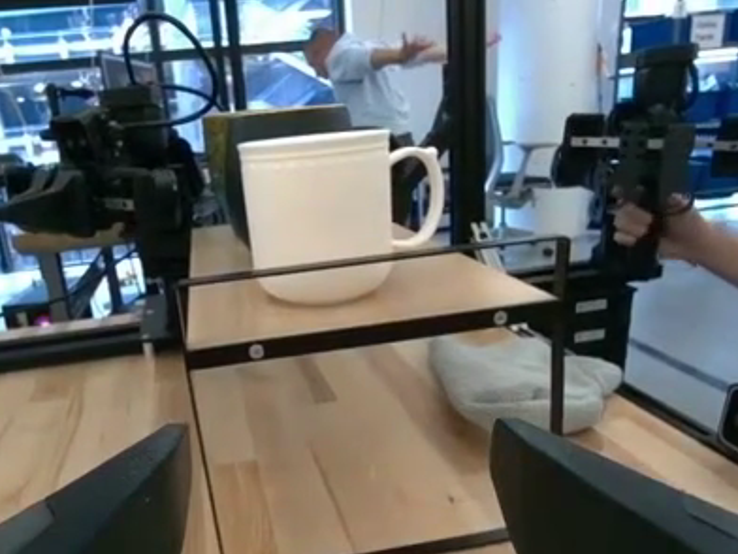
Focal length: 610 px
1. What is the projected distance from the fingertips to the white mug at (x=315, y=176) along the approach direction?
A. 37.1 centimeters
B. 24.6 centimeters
B. 24.6 centimeters
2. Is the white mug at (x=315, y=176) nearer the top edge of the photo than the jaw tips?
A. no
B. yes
B. yes
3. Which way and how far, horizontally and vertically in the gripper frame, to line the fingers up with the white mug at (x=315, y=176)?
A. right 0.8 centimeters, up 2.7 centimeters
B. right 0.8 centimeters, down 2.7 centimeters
A. right 0.8 centimeters, up 2.7 centimeters
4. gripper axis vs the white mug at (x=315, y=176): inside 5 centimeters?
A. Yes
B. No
A. Yes
